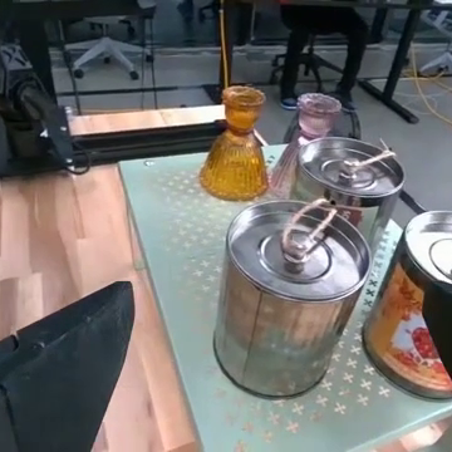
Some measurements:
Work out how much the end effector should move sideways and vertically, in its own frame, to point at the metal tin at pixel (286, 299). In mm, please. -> 7 mm right and 42 mm down
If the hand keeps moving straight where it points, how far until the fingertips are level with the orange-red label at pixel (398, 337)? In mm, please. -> 105 mm
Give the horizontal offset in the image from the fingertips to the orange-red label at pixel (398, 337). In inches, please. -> 3 in right
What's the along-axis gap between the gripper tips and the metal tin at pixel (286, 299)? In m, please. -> 0.07 m
